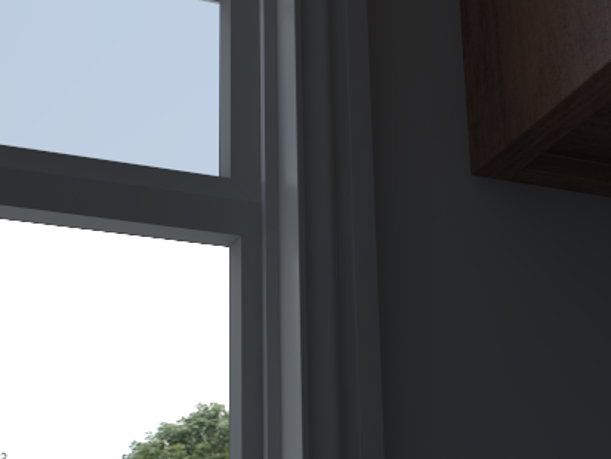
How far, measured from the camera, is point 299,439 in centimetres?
105

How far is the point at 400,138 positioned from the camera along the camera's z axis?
1.21m

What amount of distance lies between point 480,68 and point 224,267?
13.7 m

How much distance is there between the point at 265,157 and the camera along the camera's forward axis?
1179 mm

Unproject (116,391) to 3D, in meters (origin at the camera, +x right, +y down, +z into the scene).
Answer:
(-2.01, 1.73, 14.06)

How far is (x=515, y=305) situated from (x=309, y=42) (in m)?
0.30

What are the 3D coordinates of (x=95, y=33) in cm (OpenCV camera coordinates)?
(-48, -45, 308)

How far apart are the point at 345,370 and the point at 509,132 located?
0.87ft

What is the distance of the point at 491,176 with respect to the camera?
1.23 m

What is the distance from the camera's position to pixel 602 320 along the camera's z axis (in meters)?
1.22

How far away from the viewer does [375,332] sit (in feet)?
3.61

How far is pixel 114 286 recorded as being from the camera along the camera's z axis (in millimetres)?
14595

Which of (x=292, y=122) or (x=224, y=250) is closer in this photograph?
(x=292, y=122)

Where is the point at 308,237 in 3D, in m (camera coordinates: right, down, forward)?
(0.00, 0.01, 1.12)

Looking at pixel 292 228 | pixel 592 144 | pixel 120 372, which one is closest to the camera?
pixel 292 228

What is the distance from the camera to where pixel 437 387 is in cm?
113

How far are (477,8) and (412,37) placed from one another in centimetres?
7

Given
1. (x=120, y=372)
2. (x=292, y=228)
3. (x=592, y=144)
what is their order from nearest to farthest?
(x=292, y=228), (x=592, y=144), (x=120, y=372)

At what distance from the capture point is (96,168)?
45.9 inches

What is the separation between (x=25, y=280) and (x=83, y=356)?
41.8 inches

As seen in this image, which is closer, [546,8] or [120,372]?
[546,8]

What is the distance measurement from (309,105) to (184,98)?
1.93 m

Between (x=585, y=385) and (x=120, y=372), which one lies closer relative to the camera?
(x=585, y=385)
